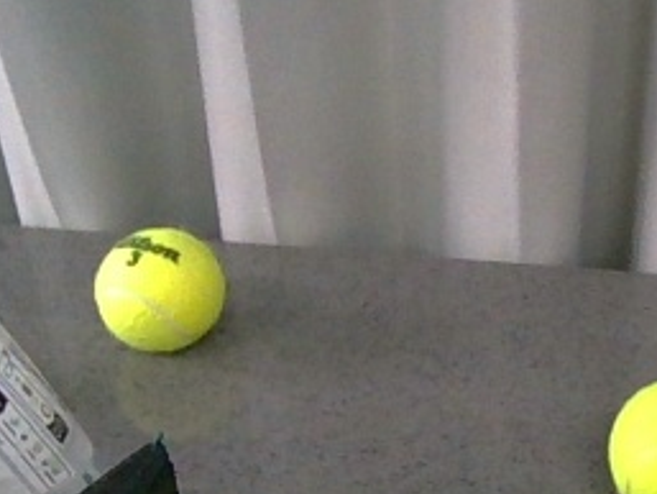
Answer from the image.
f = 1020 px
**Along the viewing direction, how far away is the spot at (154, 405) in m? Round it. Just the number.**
0.56

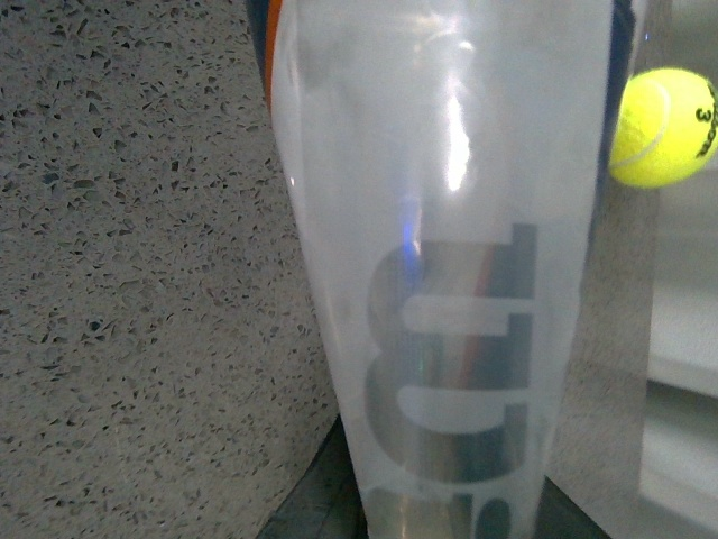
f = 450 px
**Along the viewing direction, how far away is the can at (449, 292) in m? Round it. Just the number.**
0.06

